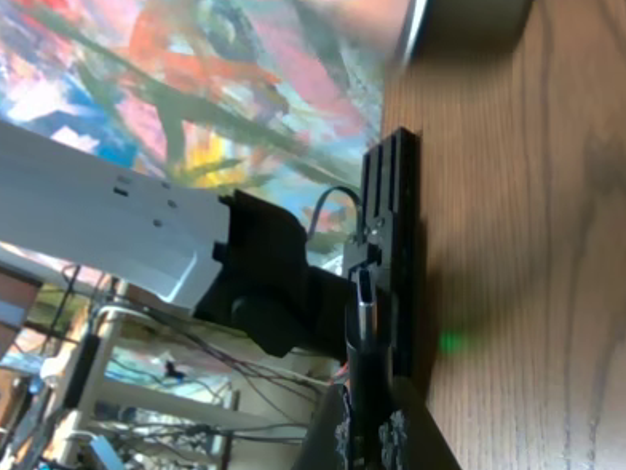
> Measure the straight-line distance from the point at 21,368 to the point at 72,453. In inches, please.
57.1 in
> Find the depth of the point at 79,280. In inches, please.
61.5 in
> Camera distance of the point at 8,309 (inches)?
64.5 in
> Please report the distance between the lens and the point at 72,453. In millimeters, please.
1215 mm
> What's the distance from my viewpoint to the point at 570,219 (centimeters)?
31.6 cm
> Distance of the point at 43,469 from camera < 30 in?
no
